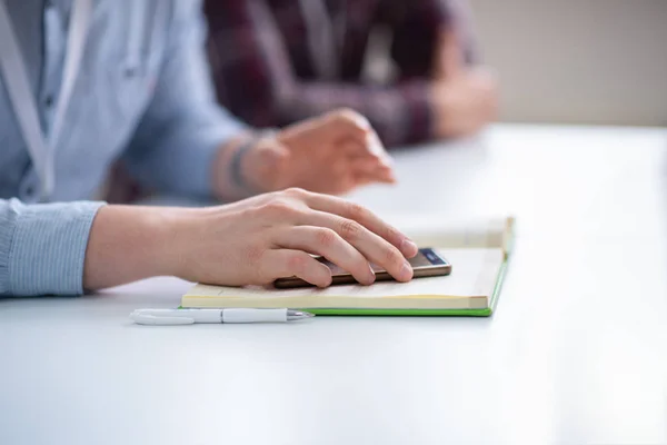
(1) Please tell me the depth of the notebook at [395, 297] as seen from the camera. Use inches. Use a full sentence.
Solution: The camera is separated from the notebook at [395, 297] by 39.9 inches.
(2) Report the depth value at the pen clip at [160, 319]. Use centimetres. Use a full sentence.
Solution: Seen from the camera, the pen clip at [160, 319] lies at a depth of 101.6 centimetres.
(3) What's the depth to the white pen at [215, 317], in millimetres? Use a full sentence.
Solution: The distance from the camera to the white pen at [215, 317] is 1013 millimetres.
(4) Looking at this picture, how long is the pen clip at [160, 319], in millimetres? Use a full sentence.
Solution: At full length, the pen clip at [160, 319] measures close to 47 millimetres.
